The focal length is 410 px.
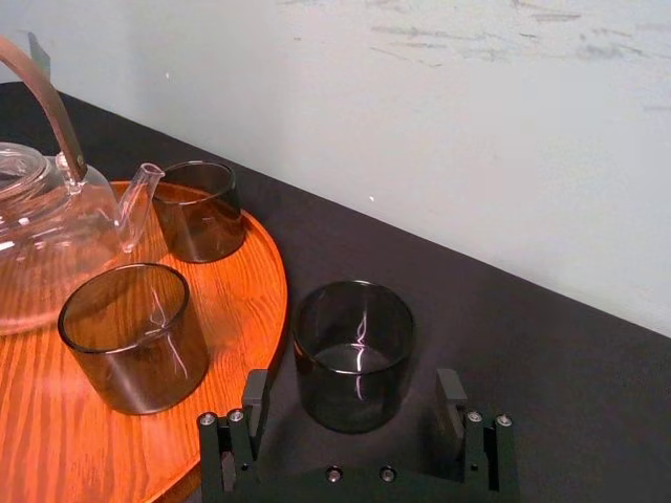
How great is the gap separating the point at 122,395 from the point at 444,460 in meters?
0.177

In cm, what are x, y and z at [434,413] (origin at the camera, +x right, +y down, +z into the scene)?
(5.7, 9.2, 24.4)

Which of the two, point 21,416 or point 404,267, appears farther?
point 404,267

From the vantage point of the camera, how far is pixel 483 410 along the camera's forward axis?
24.6cm

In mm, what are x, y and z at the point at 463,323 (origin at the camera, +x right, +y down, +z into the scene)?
(92, 48, 301)

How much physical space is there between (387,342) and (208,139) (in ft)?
1.252

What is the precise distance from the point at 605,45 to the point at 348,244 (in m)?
0.228

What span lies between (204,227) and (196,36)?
9.48 inches

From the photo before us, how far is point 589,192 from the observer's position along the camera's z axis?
0.930 ft

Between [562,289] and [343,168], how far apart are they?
0.222 m

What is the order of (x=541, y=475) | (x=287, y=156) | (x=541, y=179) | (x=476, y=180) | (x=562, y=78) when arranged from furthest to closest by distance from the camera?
(x=287, y=156) → (x=476, y=180) → (x=541, y=179) → (x=562, y=78) → (x=541, y=475)

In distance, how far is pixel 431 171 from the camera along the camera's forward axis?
0.348 metres

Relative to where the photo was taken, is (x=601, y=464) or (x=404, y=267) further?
(x=404, y=267)

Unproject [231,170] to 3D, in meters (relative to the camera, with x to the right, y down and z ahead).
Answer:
(-0.089, -0.073, 0.343)

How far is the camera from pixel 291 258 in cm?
35.8

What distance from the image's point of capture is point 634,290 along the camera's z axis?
300 mm

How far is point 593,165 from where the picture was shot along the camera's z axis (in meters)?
0.273

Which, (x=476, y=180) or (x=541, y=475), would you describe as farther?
(x=476, y=180)

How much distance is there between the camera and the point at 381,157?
371mm

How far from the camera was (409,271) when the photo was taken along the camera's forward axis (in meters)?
0.345

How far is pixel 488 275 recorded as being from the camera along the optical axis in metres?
0.343

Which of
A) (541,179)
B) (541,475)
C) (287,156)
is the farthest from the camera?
(287,156)

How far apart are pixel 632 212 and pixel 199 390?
304 millimetres
